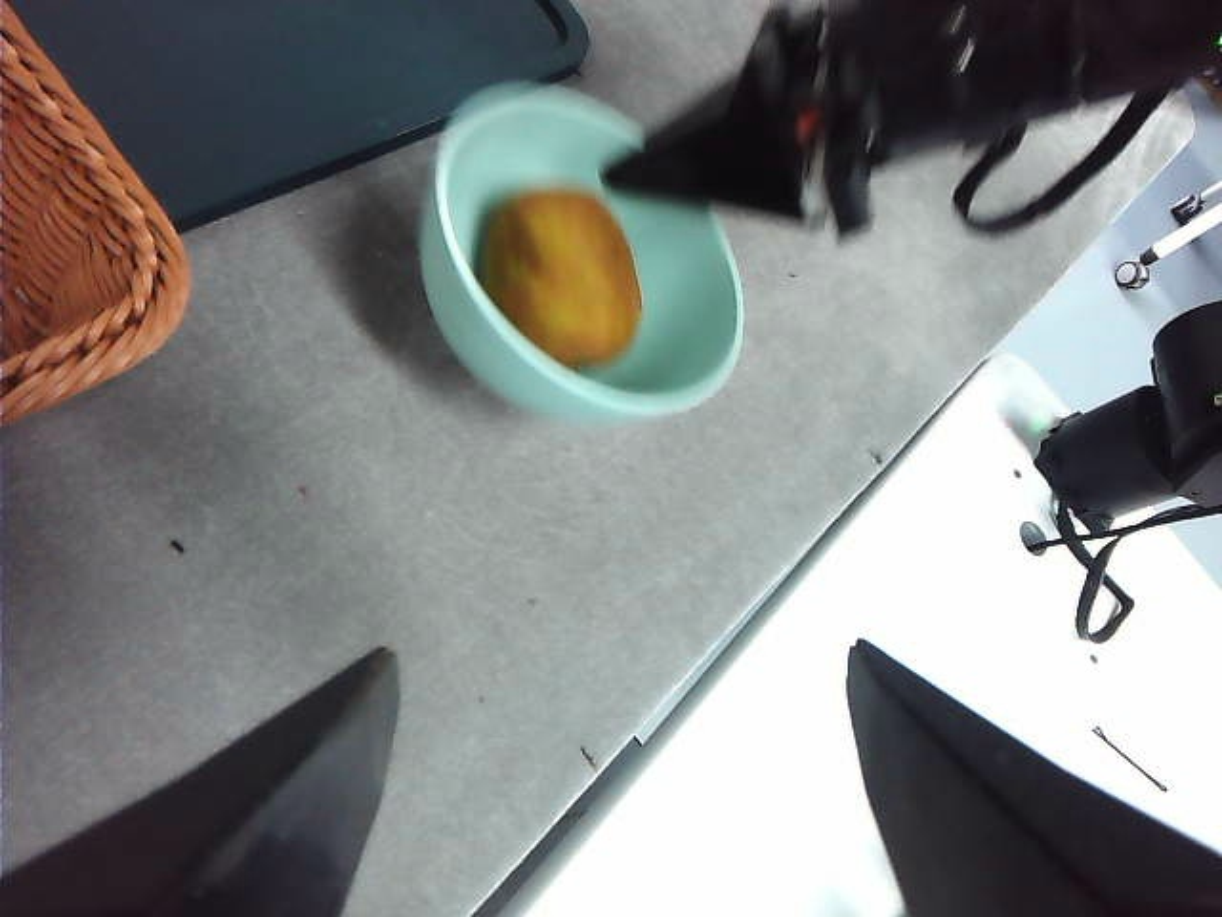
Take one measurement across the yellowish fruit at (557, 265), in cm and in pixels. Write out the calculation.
Physical size ≈ 7.3 cm
Edge pixels: (508, 196), (620, 353)
Size in pixels = sqrt((620 - 508)^2 + (353 - 196)^2) = 193 px
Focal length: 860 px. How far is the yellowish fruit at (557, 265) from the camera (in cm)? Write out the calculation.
Depth = focal length * physical size / size in pixels = 860 * 7.3 / 193 = 32.5 cm
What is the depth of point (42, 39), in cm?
31.3
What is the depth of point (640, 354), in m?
0.36
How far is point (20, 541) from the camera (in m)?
0.26
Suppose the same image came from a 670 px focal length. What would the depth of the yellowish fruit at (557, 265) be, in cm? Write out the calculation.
Depth = focal length * physical size / size in pixels = 670 * 7.3 / 193 = 25.3 cm
